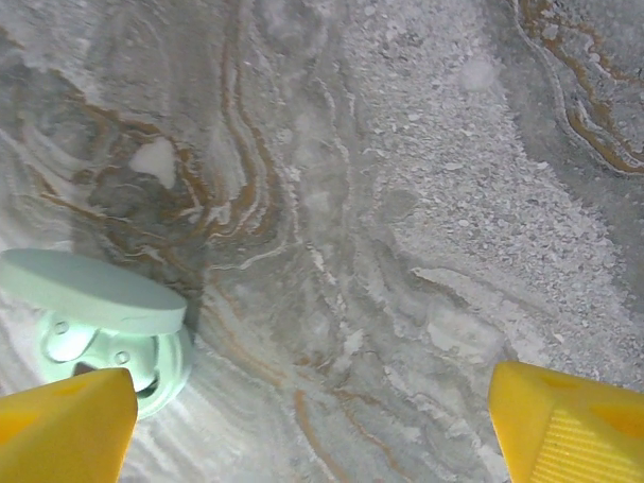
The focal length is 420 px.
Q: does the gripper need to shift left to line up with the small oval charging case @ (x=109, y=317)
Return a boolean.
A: true
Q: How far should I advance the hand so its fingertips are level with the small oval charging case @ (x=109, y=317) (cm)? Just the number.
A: 2.3
